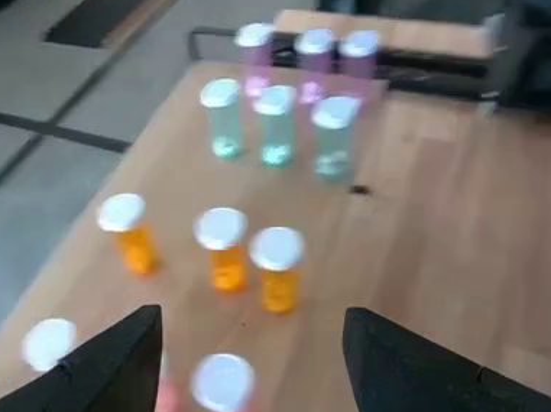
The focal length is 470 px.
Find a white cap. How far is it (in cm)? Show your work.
Location: (223, 379)
Edges: (193, 384), (253, 384)
Apparent span = 253 − 193 = 60 px
True span ≈ 2.9 cm
Depth = focal length × true span / apparent span = 470 × 2.9 / 60 = 22.7 cm
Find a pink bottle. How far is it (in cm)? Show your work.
Location: (317, 41)
Edges: (315, 29), (315, 101)
Apparent span = 101 − 29 = 72 px
True span ≈ 6.3 cm
Depth = focal length × true span / apparent span = 470 × 6.3 / 72 = 41.1 cm
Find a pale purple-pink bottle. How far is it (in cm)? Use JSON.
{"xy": [355, 55], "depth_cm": 43.2}
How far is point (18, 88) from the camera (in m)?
2.428
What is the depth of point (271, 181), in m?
0.377
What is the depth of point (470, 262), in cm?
47.8
